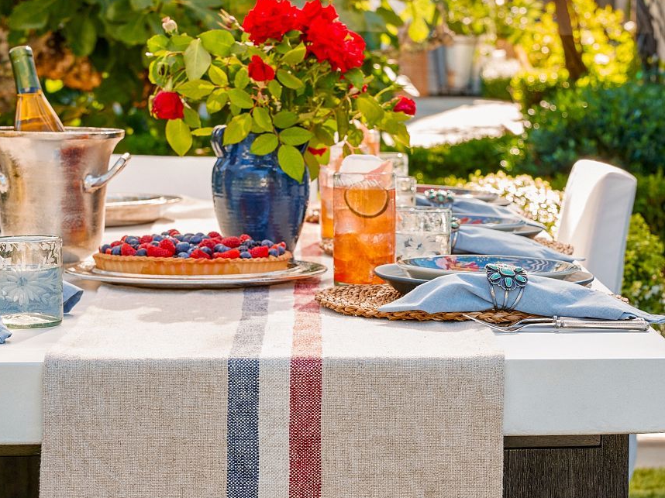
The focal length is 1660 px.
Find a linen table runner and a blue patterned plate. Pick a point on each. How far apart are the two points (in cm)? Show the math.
Linen table runner: pixel (269, 449), depth: about 170.7 cm
Blue patterned plate: pixel (411, 282), depth: about 200.7 cm
Offset in the image plane: about 24.4 cm
Depth offset = 200.7 - 170.7 = 30.0 cm
Straight-line distance = sqrt(offset in the image plane^2 + depth offset^2) = sqrt(24.4^2 + 30.0^2) = 38.7 cm
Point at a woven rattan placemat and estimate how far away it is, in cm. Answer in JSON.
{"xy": [388, 294], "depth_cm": 206.4}
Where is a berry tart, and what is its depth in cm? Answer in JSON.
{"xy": [192, 254], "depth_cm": 220.0}
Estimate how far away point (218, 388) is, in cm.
170.9
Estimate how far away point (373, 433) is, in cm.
170.8
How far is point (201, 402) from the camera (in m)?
1.709
